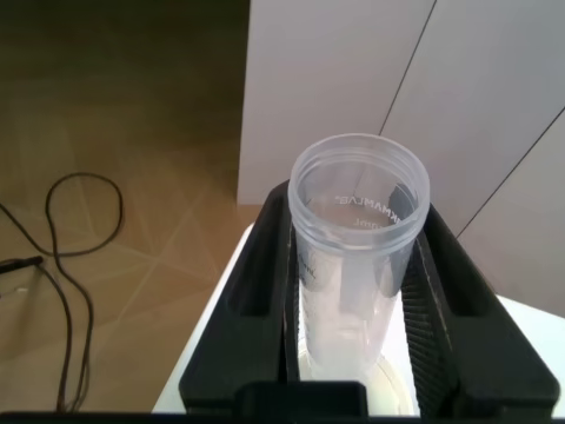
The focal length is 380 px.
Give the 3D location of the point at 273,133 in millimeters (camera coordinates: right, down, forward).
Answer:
(-22, -221, 1081)

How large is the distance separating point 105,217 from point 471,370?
52.79 inches

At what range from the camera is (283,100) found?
99.6cm

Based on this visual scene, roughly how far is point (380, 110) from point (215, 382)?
1.040 metres

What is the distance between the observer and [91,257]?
1.169 metres

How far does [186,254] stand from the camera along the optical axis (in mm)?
1205

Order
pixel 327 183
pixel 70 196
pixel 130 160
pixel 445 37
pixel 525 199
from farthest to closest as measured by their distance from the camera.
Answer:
pixel 130 160 > pixel 70 196 > pixel 525 199 > pixel 445 37 > pixel 327 183

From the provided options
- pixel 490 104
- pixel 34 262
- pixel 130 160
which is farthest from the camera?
pixel 130 160

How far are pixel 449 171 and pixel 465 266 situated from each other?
3.710 ft

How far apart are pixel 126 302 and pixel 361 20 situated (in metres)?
0.951

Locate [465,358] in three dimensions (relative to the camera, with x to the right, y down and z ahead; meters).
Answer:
(0.034, 0.027, 0.067)

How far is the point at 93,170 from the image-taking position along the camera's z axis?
1383 millimetres

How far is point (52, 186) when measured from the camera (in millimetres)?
1319

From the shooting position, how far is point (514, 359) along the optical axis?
0.066 metres

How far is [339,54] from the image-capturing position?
0.903 m

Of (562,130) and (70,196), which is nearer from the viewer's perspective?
(562,130)

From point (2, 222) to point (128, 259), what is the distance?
1.341ft

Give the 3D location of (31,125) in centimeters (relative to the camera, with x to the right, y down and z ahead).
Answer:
(-94.2, -32.6, 148.8)

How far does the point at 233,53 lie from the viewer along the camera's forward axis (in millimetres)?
1955

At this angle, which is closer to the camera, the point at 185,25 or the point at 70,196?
the point at 70,196

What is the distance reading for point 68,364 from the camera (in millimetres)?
981

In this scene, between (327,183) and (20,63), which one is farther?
(20,63)

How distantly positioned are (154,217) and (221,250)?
255mm
